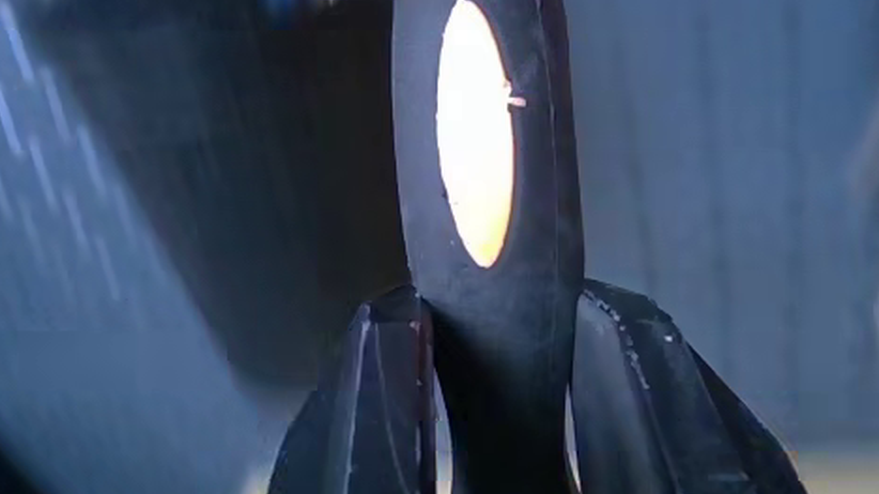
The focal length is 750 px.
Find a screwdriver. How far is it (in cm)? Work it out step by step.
Location: (483, 220)
Opposite edges: (417, 287), (582, 274)
Span in the image = √((582 − 417)² + (287 − 274)²) = 166 px
Actual span ≈ 2.1 cm
Depth = focal length × actual span ÷ span in the image = 750 × 2.1 ÷ 166 = 9.5 cm
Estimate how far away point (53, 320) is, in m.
0.35
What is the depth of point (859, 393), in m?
0.28
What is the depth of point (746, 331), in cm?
26.9
